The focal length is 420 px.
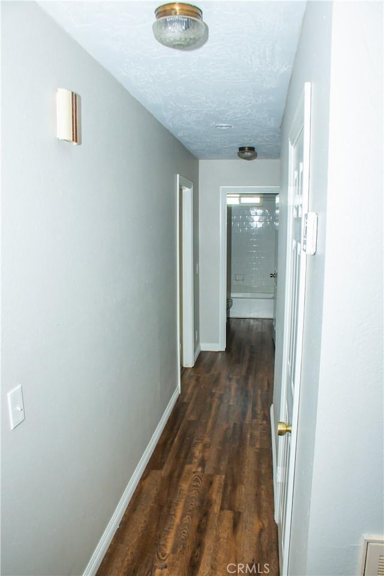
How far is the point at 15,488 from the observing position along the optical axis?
4.42ft

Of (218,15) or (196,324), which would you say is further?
(196,324)

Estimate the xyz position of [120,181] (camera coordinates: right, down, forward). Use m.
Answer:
(-0.39, -0.58, 2.30)

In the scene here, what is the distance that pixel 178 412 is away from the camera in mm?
3734

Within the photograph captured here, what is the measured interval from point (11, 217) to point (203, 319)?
4.22 m

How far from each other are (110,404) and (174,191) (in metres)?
2.13

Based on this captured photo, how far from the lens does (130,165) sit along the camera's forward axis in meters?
2.47

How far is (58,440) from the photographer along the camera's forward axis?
5.37 feet

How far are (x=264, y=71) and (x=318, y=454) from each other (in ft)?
5.94

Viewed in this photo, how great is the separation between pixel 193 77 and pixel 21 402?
1752 mm

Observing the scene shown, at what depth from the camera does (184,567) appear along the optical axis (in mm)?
2041

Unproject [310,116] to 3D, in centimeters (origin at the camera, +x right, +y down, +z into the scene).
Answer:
(35, -51, 125)

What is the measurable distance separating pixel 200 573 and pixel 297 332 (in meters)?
1.41

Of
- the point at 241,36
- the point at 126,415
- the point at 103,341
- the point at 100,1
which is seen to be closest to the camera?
the point at 100,1

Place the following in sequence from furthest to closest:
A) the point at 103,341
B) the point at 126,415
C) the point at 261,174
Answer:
the point at 261,174, the point at 126,415, the point at 103,341

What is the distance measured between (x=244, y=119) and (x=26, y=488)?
2.67 m

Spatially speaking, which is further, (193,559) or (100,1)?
(193,559)

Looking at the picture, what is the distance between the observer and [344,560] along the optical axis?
1078 millimetres

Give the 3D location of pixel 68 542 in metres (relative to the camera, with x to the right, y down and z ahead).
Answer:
(-0.51, 1.05, 1.73)

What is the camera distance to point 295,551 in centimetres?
137

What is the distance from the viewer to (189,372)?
15.4 ft

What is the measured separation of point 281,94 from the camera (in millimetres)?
2463

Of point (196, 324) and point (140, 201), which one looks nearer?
point (140, 201)
